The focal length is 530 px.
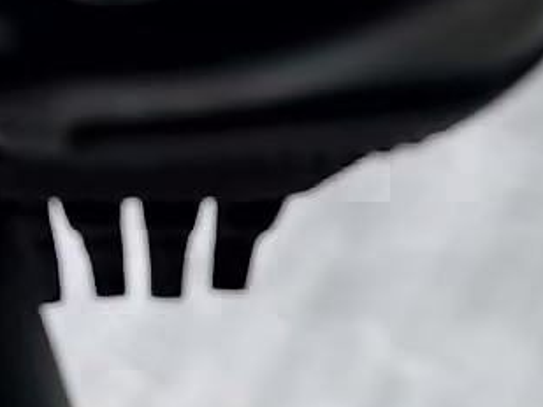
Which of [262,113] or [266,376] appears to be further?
[266,376]

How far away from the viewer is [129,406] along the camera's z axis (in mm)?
862

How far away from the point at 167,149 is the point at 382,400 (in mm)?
684

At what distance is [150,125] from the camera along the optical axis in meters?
0.062

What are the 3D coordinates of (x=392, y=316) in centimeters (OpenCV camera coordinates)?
(15.8, 15.2, 73.4)

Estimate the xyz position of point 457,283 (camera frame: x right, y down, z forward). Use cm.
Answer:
(22.9, 10.5, 71.9)

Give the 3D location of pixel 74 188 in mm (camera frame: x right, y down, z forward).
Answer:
(-26, -2, 68)

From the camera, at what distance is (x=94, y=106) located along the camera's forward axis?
0.059 m

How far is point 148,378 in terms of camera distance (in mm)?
874

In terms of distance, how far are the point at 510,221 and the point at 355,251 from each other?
189mm

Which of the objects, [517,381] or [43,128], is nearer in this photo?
[43,128]

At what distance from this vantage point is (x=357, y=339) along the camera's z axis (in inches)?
29.05

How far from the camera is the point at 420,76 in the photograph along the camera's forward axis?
70 millimetres

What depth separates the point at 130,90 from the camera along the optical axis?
0.059 meters

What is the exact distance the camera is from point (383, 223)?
0.811m

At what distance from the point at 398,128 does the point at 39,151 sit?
0.145 ft

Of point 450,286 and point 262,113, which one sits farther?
point 450,286

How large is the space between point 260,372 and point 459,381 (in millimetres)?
265

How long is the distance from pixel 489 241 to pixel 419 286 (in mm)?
96

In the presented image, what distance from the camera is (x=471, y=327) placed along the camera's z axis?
26.87 inches
